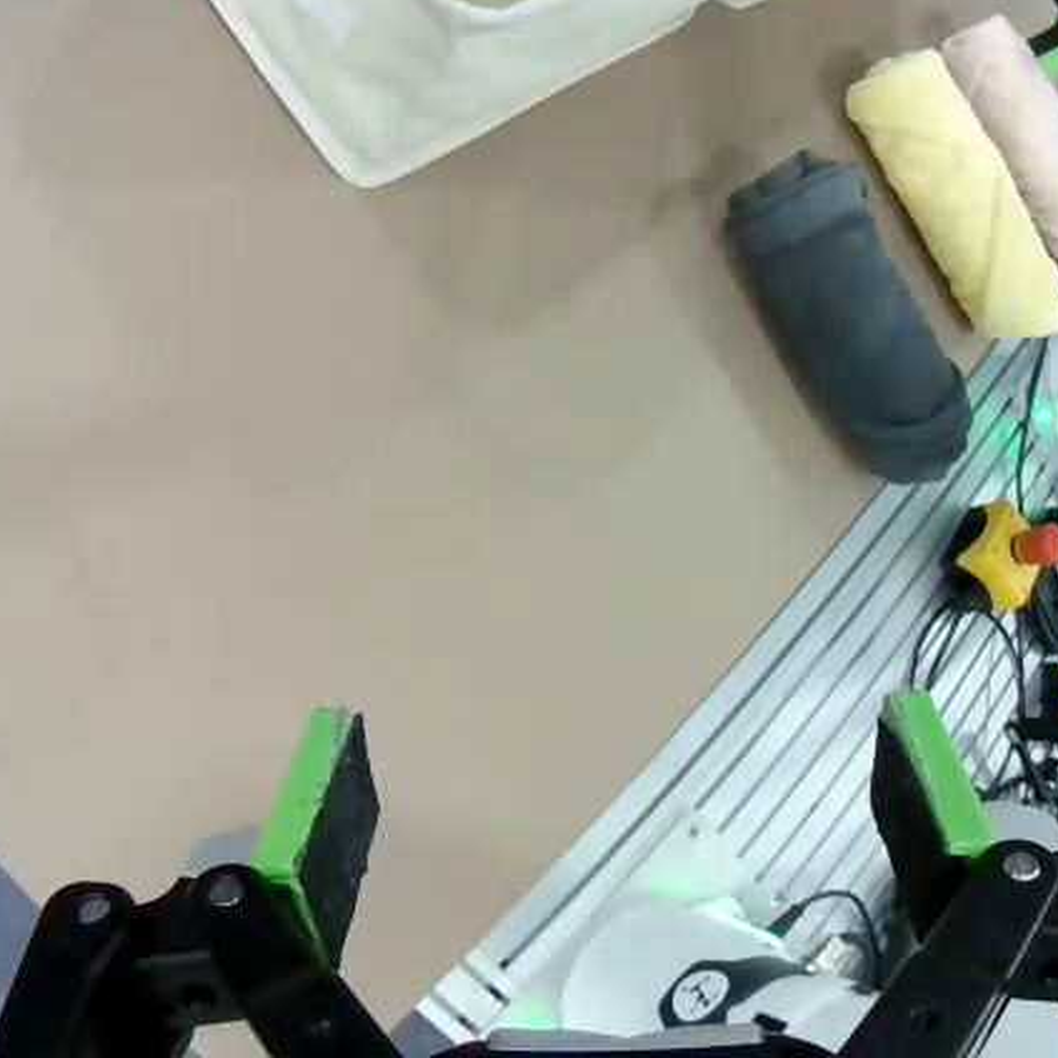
To place the dark grey towel @ column 829, row 288 at the roll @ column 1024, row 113, the robot would have to move it horizontally to the right in the image.
The way the dark grey towel @ column 829, row 288 must go, vertically in the frame, to land at the roll is up.
In image terms, the vertical direction the dark grey towel @ column 829, row 288 must move to reach the yellow towel @ column 906, row 106 is up.
